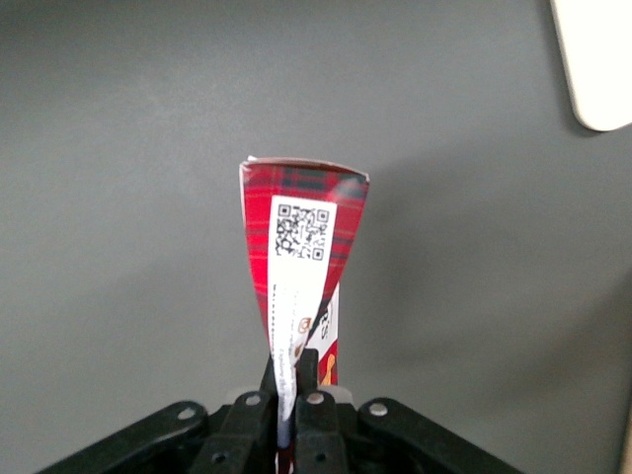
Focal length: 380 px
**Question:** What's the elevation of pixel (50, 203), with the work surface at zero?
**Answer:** 0 millimeters.

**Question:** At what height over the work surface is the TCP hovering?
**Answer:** 253 millimeters.

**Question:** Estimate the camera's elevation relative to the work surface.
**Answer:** 400 millimeters.

